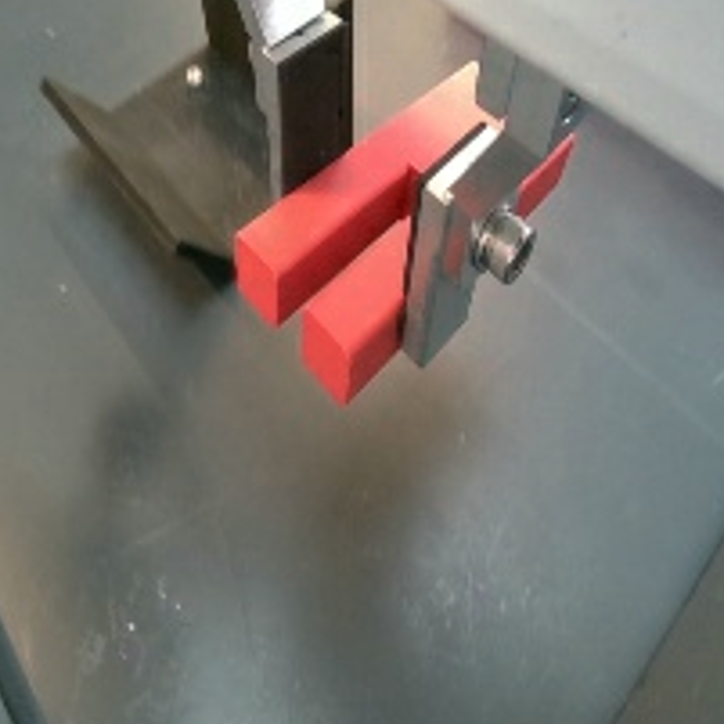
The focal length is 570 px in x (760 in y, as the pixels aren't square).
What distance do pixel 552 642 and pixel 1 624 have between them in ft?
0.66

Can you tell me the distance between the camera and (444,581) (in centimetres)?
21.0

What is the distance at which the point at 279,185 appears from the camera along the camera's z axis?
0.15 meters

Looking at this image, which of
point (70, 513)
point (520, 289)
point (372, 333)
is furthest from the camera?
point (520, 289)

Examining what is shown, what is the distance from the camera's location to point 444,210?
110 mm

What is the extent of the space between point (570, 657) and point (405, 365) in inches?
4.19

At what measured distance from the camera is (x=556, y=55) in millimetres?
70

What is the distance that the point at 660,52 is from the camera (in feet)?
0.20

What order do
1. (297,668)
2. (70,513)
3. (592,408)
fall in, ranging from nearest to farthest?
1. (297,668)
2. (70,513)
3. (592,408)

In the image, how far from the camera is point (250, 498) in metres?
0.22

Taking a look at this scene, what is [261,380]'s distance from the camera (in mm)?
245

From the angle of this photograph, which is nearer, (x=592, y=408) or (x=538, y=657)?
(x=538, y=657)

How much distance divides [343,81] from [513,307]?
14.5 cm

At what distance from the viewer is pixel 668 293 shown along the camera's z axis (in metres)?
0.27

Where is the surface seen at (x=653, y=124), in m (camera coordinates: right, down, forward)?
(0.033, -0.020, 0.065)

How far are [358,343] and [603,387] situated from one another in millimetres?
158

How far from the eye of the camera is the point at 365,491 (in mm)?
224

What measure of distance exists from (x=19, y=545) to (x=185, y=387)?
7.9 cm

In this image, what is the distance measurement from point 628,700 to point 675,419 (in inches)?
3.65

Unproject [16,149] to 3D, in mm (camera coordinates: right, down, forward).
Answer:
(-196, -90, 307)

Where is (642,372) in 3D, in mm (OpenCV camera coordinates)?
(122, 4, 252)

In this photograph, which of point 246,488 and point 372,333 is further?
point 246,488

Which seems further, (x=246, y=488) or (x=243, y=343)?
(x=243, y=343)
